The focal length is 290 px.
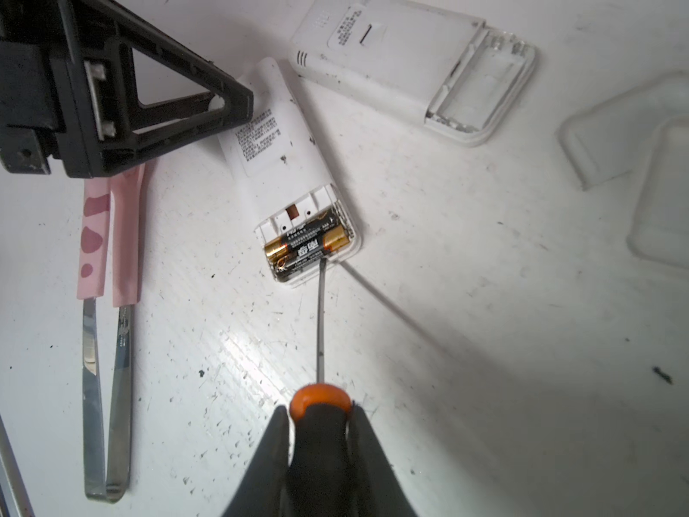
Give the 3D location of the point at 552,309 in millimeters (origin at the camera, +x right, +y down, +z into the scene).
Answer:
(86, 20, 130)

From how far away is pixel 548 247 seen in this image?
0.134m

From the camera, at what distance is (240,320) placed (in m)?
0.167

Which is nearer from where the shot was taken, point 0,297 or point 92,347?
point 92,347

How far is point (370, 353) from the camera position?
0.146 meters

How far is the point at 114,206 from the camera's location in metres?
0.187

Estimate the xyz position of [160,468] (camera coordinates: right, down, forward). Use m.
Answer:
(-0.110, 0.117, 0.165)

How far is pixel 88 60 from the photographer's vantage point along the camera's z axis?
10.0cm

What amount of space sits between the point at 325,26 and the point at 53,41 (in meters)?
0.132

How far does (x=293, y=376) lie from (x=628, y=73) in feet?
0.671

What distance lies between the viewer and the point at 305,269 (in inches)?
6.10

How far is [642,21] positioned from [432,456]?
8.05 inches

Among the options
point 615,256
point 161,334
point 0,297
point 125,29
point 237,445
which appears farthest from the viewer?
point 0,297

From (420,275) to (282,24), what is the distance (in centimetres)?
19.0

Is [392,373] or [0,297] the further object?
[0,297]

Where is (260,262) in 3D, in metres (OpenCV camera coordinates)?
(-0.051, 0.002, 0.170)

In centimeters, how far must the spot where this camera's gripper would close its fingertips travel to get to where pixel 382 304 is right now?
6.6

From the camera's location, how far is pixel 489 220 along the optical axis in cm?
14.2

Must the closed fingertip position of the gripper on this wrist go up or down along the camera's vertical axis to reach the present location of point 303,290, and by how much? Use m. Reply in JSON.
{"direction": "up", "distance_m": 0.032}

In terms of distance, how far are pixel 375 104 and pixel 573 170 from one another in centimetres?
9.7

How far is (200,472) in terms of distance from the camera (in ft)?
0.518

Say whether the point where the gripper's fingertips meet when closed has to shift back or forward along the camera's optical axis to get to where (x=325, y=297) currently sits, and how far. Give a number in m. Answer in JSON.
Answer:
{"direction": "forward", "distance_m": 0.062}

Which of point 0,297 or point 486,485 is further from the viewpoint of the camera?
point 0,297

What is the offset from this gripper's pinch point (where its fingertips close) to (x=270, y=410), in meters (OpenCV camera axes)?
(-0.031, 0.027, 0.059)

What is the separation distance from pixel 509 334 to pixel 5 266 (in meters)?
0.402

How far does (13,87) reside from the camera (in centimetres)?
9.2

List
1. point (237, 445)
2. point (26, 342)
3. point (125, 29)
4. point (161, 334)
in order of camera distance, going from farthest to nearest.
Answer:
point (26, 342) → point (161, 334) → point (237, 445) → point (125, 29)
